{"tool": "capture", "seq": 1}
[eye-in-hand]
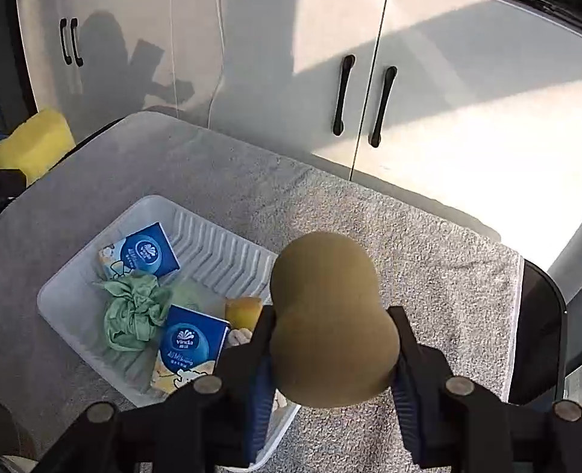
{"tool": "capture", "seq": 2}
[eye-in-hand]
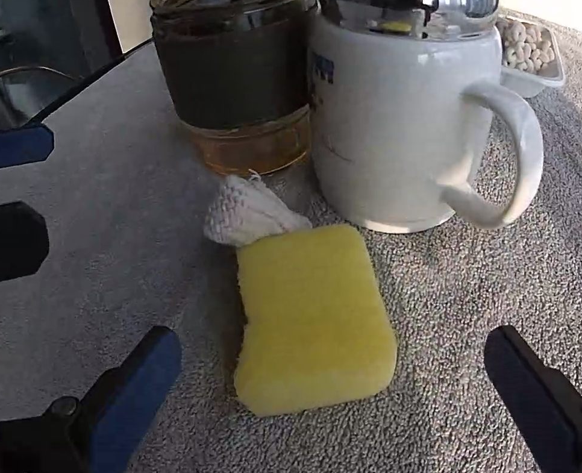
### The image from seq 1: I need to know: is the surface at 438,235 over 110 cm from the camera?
Nope

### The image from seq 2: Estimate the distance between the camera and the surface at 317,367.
I'd say 11.5 cm.

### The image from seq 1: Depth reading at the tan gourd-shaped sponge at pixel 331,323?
9.3 cm from the camera.

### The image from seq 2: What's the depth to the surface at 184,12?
Somewhere near 14.0 cm.

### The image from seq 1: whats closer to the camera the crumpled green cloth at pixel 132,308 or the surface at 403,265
The closer one is the crumpled green cloth at pixel 132,308.

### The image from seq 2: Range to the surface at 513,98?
10.7 cm.

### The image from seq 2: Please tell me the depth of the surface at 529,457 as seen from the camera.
Roughly 10.0 cm from the viewpoint.

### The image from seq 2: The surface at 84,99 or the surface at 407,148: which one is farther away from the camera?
Probably the surface at 84,99.

